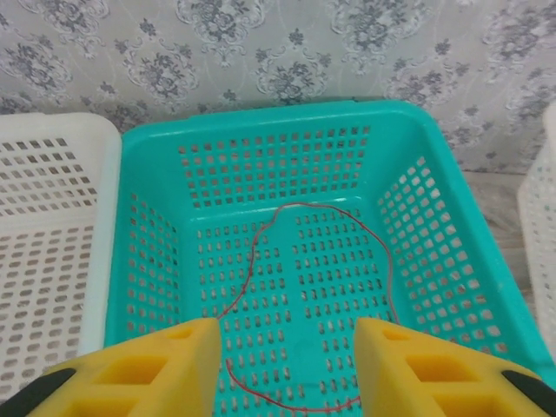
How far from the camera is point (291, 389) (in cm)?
27.5

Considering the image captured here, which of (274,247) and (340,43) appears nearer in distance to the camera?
(340,43)

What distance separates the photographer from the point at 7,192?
30.3cm

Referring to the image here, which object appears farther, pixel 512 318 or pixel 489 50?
pixel 489 50

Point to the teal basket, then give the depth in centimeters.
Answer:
(148, 261), 25.6 centimeters

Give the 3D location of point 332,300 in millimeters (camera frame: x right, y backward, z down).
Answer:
(45, -310, 83)

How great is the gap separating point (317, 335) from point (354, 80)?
0.226 metres

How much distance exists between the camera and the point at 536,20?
9.65 inches

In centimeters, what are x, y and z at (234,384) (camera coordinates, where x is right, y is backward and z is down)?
(-3.8, -27.5, 14.2)

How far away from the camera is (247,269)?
0.320 metres

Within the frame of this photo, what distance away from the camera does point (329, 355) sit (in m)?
0.288

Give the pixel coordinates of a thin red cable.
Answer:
[250,268]

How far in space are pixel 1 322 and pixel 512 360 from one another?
1.276ft

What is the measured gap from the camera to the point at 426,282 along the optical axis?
281 mm

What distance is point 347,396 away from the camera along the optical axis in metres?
0.274

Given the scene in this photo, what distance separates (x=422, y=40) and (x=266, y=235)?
0.214 m

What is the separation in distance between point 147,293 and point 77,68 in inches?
8.35

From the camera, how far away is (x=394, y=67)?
286mm

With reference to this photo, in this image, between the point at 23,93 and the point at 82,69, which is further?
the point at 23,93
